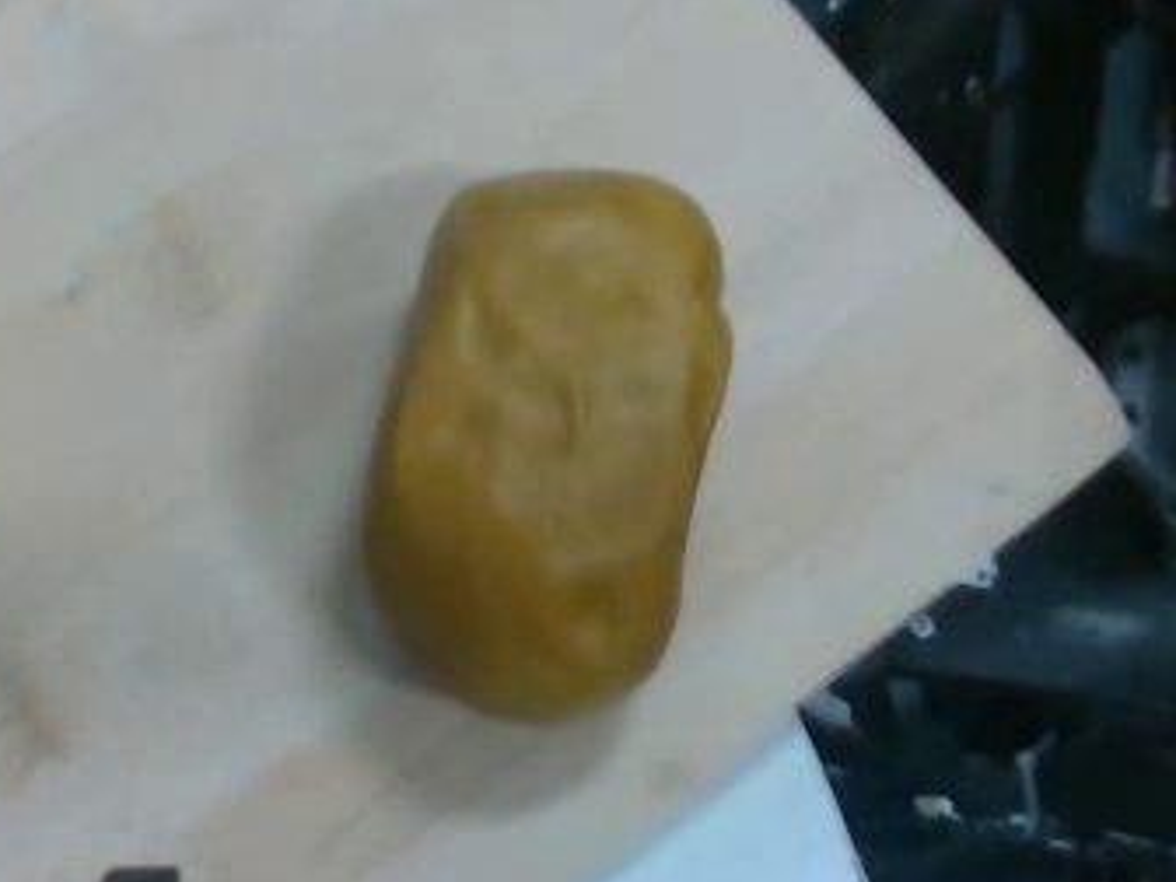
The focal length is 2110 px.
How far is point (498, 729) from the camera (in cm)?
36.4
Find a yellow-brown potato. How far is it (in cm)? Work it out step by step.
Pixel: (561, 376)
Opposite edges: (488, 708), (603, 174)
Size in pixels = √((603 - 488)² + (708 - 174)²) = 546 px
True size ≈ 8.9 cm
Depth = focal length × true size / size in pixels = 2110 × 8.9 / 546 = 34.4 cm
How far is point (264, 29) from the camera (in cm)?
38.9
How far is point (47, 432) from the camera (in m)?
0.37
